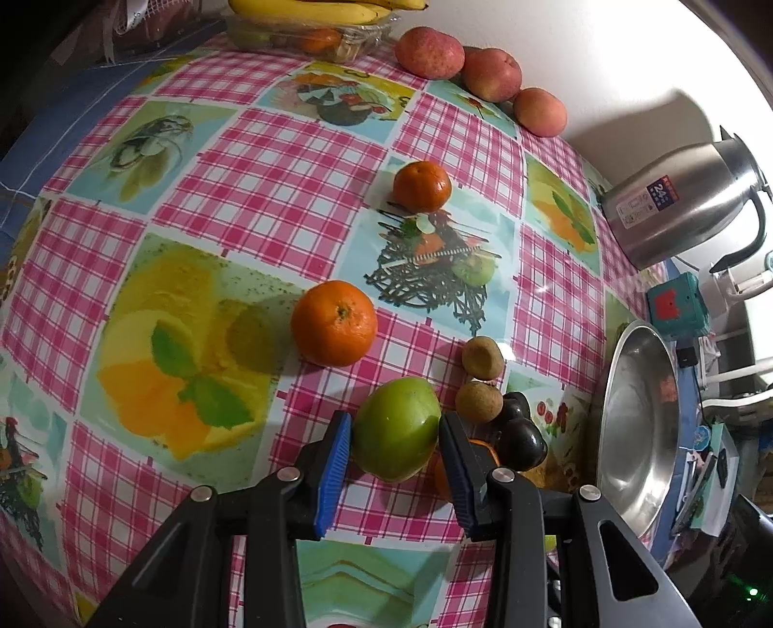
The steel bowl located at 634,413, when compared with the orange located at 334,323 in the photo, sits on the right.
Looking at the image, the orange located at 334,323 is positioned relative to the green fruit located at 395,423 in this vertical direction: up.
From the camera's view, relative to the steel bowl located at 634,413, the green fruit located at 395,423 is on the left.
